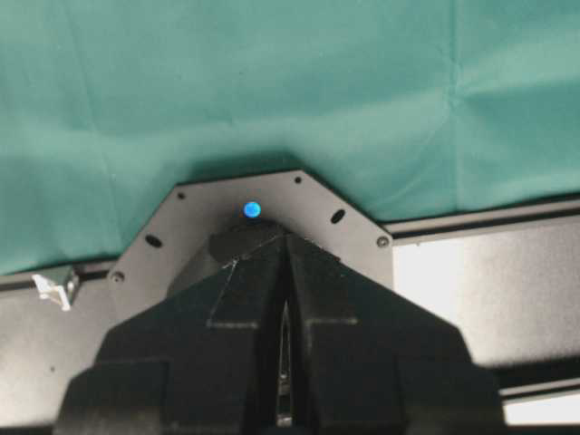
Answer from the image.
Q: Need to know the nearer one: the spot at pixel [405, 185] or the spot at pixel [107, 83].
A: spot at pixel [107, 83]
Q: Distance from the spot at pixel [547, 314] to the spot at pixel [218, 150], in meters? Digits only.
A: 0.236
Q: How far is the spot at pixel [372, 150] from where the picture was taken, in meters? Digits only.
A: 0.295
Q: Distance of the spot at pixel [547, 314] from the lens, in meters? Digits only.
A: 0.375
